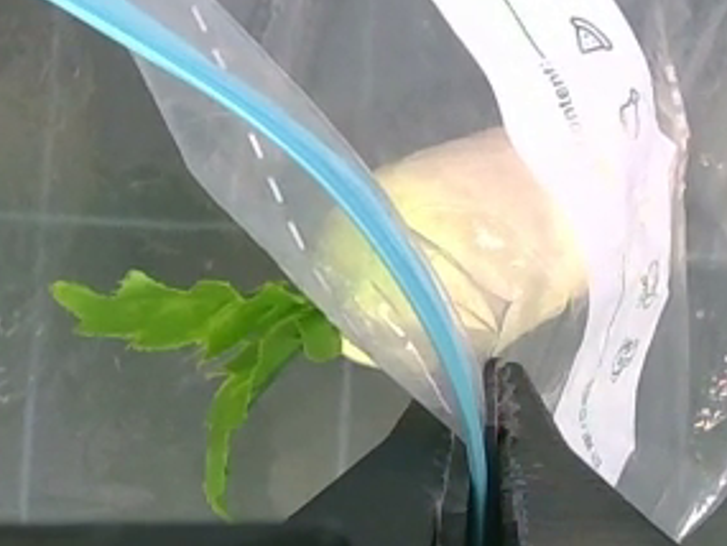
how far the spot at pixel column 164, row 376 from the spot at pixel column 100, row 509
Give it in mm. 50
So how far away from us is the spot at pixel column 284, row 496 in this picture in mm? 345
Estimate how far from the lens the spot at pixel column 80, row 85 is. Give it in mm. 357
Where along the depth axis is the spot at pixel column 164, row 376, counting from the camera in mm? 351
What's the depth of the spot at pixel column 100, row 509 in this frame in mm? 353
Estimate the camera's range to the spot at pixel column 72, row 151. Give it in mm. 357
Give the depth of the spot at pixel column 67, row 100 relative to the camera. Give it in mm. 357
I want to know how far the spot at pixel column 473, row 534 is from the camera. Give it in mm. 87
